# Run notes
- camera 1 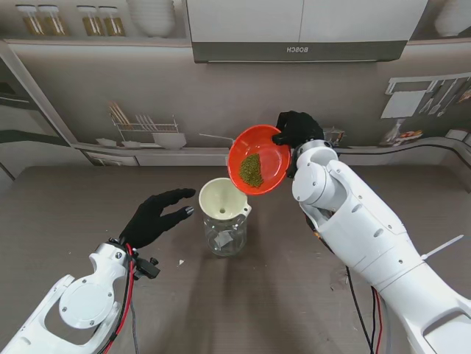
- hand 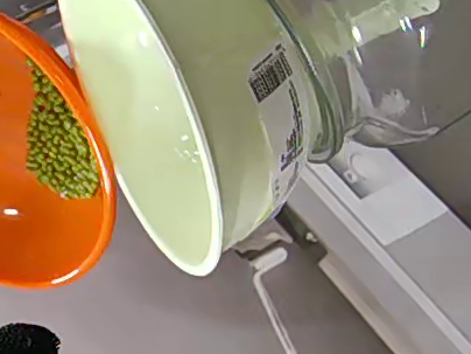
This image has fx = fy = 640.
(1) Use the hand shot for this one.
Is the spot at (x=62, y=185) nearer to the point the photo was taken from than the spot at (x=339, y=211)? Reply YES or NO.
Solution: YES
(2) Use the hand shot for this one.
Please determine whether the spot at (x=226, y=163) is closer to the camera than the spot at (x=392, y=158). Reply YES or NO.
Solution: YES
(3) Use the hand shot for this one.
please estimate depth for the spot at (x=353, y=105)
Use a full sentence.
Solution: Along the camera's viewing axis, the spot at (x=353, y=105) is 20.9 centimeters out.
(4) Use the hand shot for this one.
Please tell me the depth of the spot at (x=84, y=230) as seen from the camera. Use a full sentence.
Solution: The z-distance from the camera to the spot at (x=84, y=230) is 31.7 centimeters.
